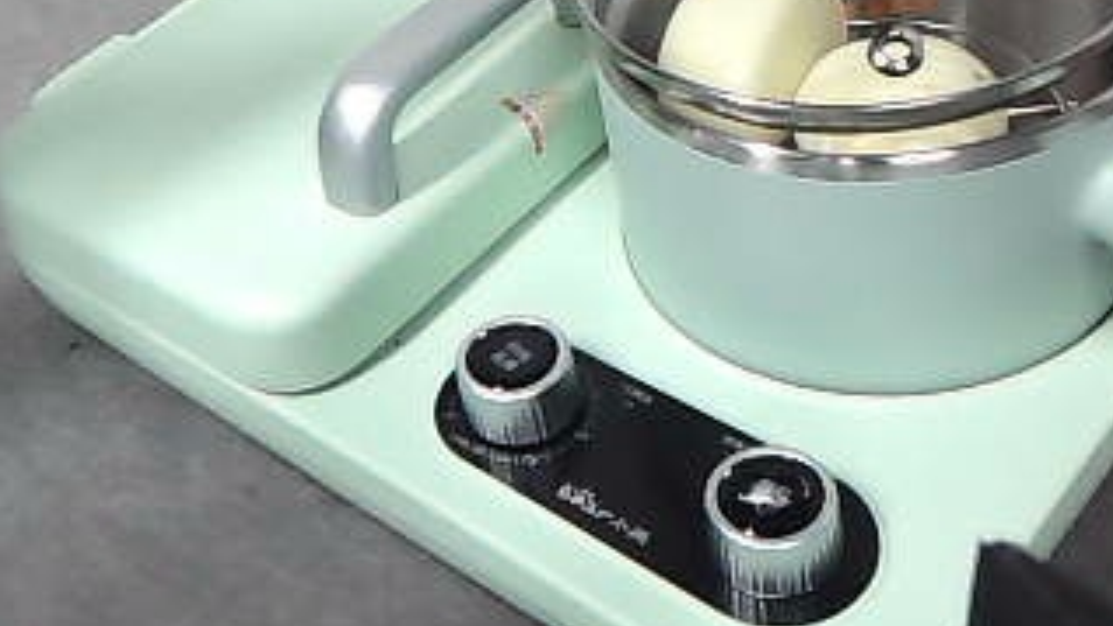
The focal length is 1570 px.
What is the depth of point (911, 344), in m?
0.42
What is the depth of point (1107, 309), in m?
0.44
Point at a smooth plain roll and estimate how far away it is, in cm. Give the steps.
Position in the image: (750, 33)
Endpoints: (677, 9), (833, 48)
Size in pixels = sqrt((833 - 677)**2 + (48 - 9)**2) = 161 px
True size ~ 4.6 cm
Distance = focal length * true size / size in pixels = 1570 * 4.6 / 161 = 44.9 cm
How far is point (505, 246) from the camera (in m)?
0.50
